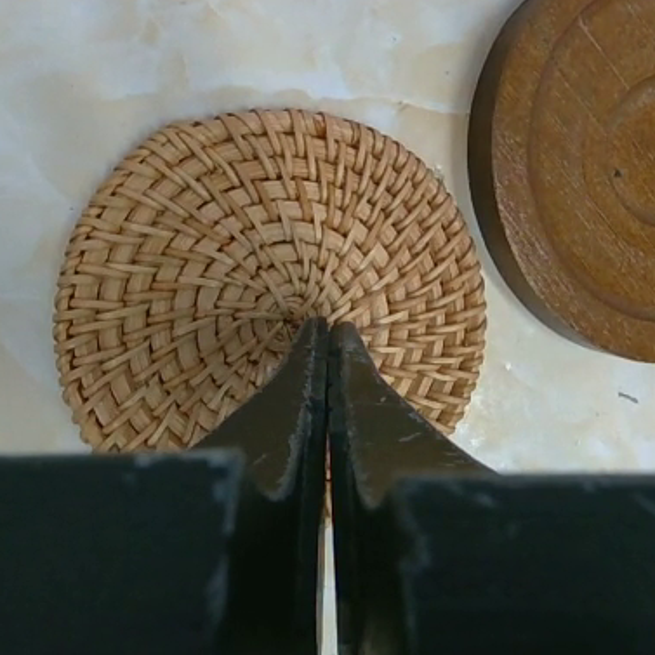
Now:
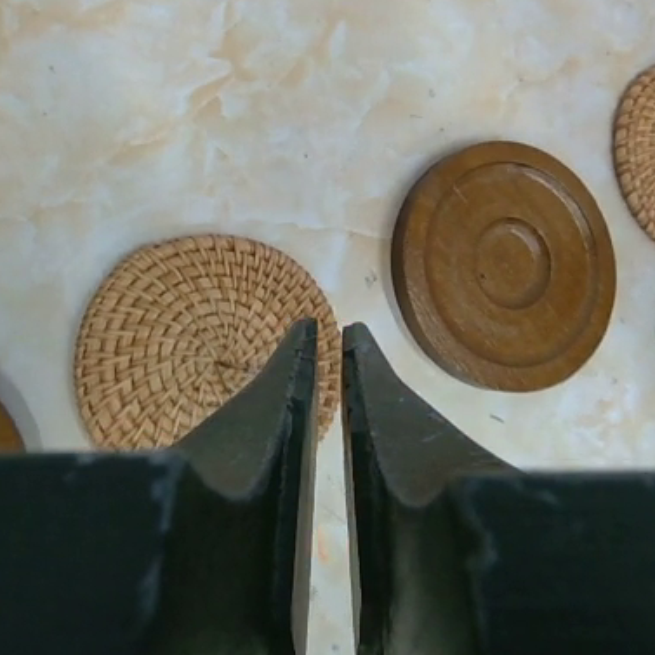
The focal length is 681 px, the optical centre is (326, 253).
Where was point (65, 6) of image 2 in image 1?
out of view
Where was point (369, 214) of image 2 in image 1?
[432, 72]
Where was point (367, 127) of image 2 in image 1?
out of view
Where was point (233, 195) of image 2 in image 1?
[192, 42]
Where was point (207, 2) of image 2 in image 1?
out of view
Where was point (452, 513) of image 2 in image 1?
on the gripper
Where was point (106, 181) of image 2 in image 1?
out of view
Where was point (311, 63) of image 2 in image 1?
out of view
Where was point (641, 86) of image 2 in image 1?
out of view
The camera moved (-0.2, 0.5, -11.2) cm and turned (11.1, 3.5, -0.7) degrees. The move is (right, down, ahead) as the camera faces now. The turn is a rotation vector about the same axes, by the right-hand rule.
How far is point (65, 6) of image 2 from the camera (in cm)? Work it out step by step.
In image 1: out of view, so can't triangulate
Estimated depth ≈ 25.2 cm
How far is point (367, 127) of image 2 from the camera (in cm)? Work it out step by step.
In image 1: out of view, so can't triangulate
Estimated depth ≈ 28.8 cm
